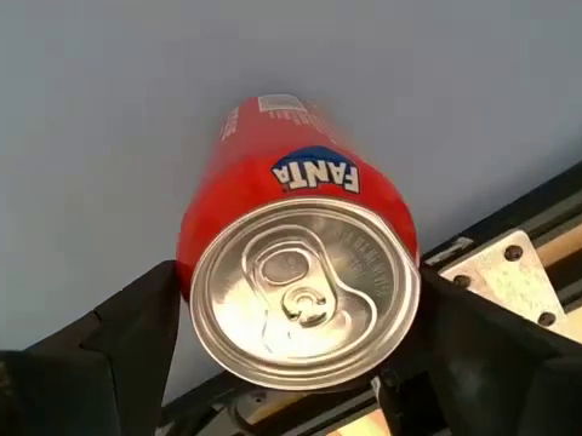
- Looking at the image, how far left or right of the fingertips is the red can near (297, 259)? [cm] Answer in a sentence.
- Lining my fingers up with the red can near (297, 259) takes a sideways move of 0.3 cm to the left.
